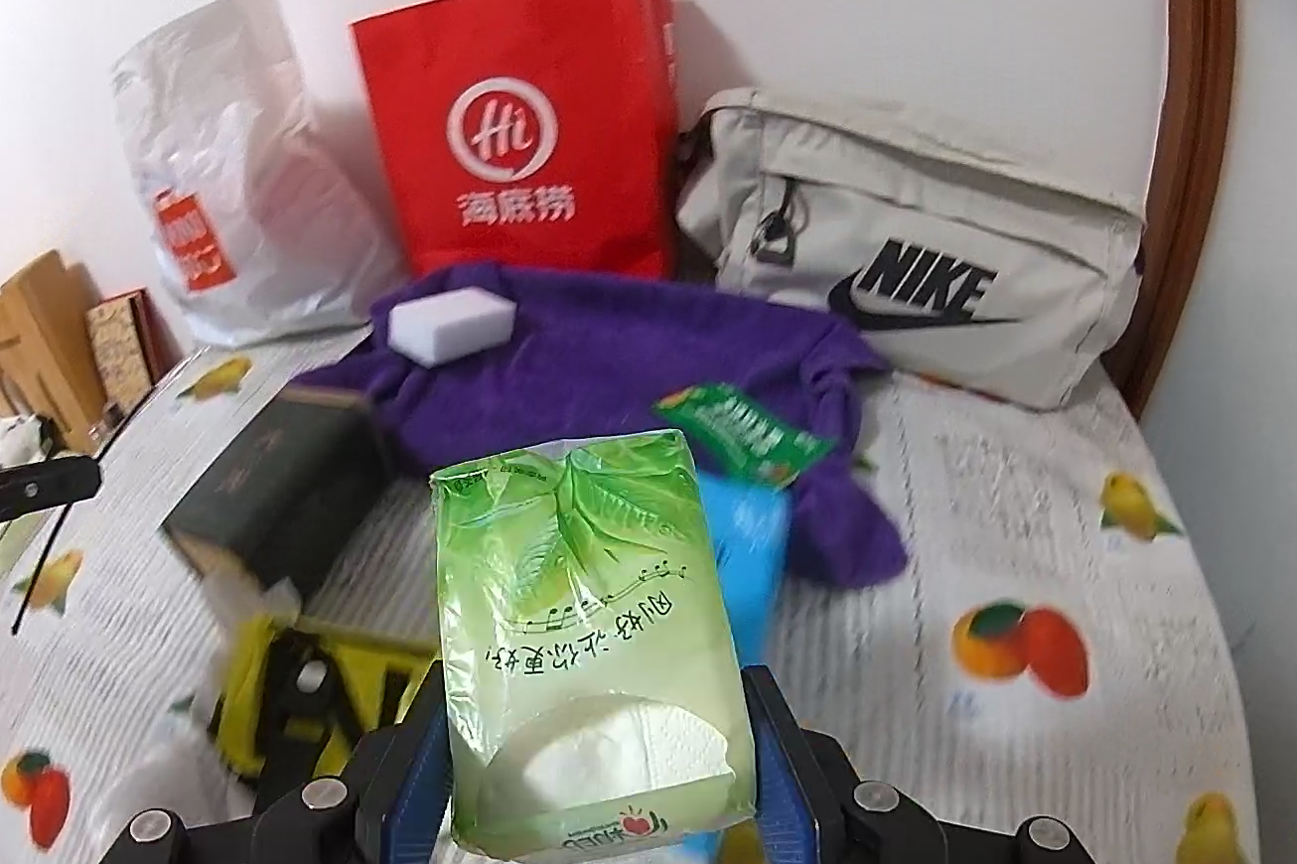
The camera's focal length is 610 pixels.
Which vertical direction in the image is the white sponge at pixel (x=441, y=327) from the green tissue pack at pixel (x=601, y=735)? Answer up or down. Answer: Up.
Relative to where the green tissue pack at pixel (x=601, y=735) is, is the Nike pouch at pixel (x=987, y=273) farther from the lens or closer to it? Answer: Farther.
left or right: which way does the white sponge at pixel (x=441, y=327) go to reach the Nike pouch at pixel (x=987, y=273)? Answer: Right.
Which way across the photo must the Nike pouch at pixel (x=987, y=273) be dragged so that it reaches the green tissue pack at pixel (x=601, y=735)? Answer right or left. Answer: Left.
